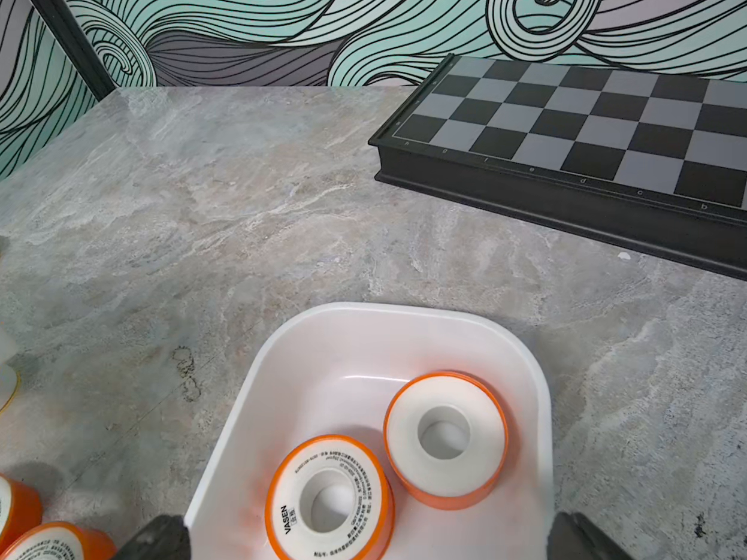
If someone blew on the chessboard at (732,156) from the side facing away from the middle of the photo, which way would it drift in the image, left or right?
left
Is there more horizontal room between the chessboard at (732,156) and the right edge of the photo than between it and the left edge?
no
